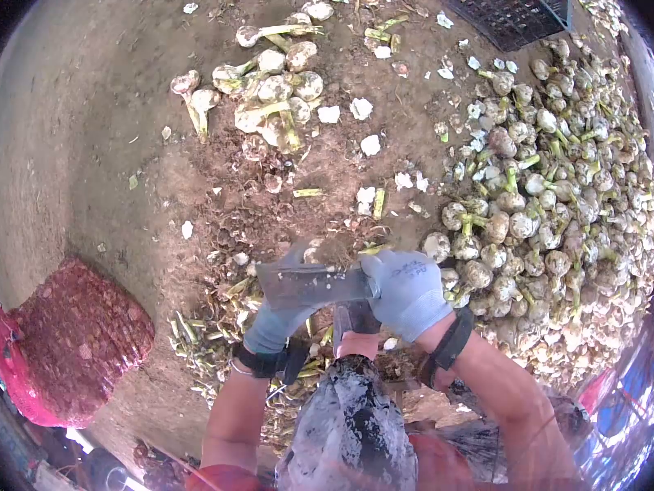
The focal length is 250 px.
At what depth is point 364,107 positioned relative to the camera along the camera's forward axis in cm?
39.5

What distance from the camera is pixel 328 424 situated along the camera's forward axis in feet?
0.649

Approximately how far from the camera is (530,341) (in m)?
0.447

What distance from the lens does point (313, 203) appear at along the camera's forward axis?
46.5cm

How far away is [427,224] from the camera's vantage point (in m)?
0.487

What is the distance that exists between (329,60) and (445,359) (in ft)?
1.653

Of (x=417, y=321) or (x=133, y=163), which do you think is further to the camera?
(x=133, y=163)

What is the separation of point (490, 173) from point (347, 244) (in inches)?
13.54

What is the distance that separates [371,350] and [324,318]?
0.142m

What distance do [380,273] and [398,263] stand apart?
0.081 ft

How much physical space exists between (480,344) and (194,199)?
53.0 centimetres

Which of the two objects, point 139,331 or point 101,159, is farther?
point 139,331

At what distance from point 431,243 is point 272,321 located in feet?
1.102

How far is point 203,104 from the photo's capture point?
355 millimetres

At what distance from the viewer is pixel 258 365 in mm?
302

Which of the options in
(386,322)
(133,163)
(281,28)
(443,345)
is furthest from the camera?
(133,163)

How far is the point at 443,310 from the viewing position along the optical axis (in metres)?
0.271

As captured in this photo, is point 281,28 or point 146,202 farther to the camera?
point 146,202

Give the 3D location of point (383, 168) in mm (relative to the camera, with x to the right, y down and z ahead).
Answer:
(104, -143, 447)

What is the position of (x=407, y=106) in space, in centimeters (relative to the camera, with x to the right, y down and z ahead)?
(15.0, -26.2, 40.6)

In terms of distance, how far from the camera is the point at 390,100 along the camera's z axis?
40.0 cm

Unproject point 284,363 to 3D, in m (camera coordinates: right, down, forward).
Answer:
(-0.061, 0.166, 0.326)

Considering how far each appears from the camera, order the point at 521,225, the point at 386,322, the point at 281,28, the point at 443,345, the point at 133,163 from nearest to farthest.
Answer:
the point at 443,345, the point at 386,322, the point at 281,28, the point at 521,225, the point at 133,163
